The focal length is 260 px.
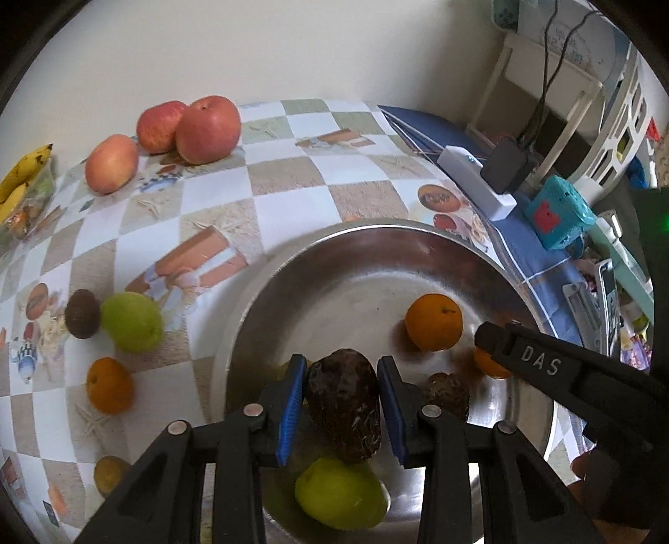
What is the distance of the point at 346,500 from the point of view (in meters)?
0.090

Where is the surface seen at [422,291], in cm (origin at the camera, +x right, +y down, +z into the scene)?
(6.5, -0.2, 19.3)

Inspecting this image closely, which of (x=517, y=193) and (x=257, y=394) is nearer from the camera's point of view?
(x=257, y=394)

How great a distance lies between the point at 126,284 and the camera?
15.2 cm

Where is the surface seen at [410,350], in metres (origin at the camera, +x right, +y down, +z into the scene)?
(0.050, 0.039, 0.171)

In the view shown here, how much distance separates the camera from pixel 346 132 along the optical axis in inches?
11.81

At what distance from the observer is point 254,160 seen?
0.236 metres

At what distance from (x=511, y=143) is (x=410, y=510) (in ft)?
1.145

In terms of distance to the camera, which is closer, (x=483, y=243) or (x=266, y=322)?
(x=266, y=322)

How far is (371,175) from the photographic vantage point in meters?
0.238

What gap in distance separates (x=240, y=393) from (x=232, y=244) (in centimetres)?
11.2

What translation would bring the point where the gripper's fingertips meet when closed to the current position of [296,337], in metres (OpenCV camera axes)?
(-0.026, -0.007, 0.029)

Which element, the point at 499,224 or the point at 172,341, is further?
the point at 499,224

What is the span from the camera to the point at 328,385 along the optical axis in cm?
10.5

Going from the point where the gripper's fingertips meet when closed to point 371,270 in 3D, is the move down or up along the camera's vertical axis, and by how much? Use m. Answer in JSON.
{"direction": "up", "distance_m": 0.053}

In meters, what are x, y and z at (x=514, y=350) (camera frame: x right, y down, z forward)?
(0.070, 0.022, 0.083)

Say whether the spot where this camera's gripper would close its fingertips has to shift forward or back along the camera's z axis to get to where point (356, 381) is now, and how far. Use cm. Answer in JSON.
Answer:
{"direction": "back", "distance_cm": 2.4}

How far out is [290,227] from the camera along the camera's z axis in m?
0.195

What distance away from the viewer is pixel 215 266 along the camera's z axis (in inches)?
6.77

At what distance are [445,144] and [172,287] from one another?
1.399 feet

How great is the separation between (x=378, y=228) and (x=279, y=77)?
1.099 ft

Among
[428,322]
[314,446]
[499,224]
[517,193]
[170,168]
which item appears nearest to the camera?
[314,446]

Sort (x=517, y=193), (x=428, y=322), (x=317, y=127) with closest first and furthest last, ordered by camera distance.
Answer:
1. (x=428, y=322)
2. (x=317, y=127)
3. (x=517, y=193)

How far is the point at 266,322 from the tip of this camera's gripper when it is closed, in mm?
48

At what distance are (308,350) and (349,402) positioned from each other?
0.063m

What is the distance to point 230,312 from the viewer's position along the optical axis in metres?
0.162

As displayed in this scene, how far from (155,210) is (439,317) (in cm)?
25.1
